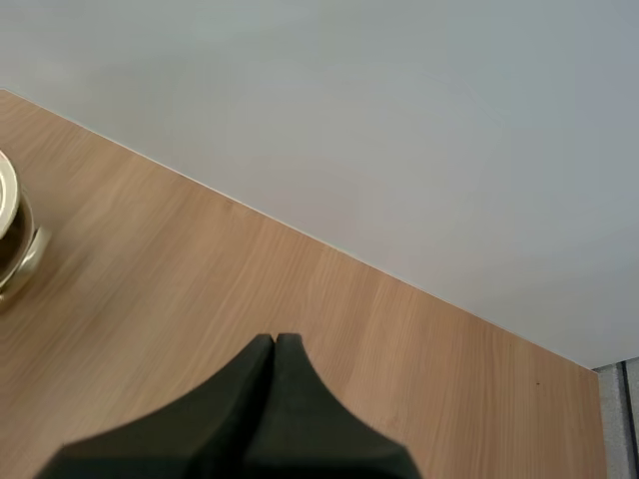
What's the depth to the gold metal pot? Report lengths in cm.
Close to 32.5 cm.
